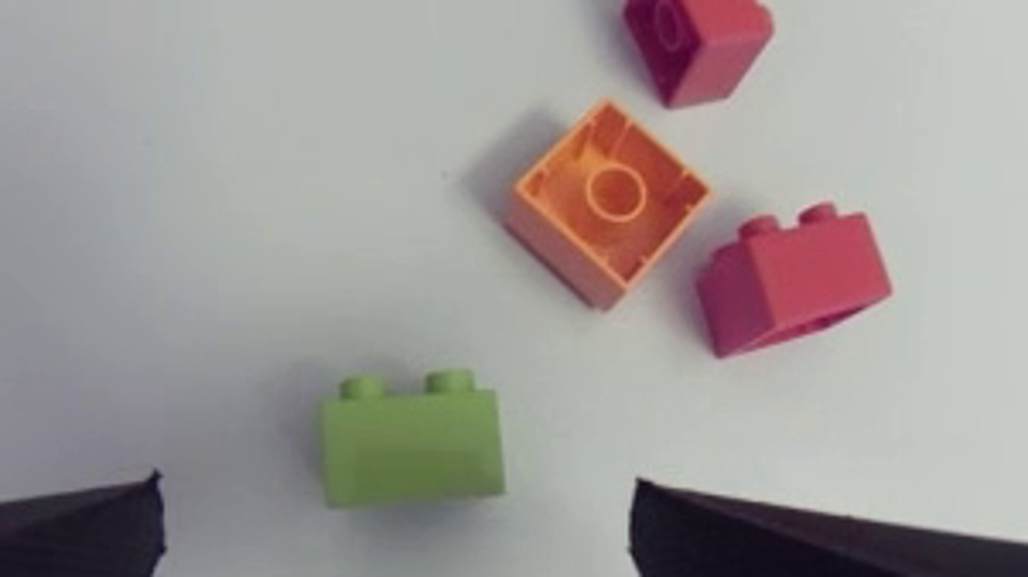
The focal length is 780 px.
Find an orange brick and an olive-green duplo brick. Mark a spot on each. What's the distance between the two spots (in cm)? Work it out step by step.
Orange brick: at (609, 199), depth ≈ 16.5 cm
Olive-green duplo brick: at (411, 442), depth ≈ 13.5 cm
Gap in the image plane ≈ 6.4 cm
Depth gap = 16.5 - 13.5 = 3.0 cm
Distance = √(gap in the image plane² + depth gap²) = √(6.4² + 3.0²) = 7.1 cm
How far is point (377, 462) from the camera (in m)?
0.13
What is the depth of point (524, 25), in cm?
19.1
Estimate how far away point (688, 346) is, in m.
0.17
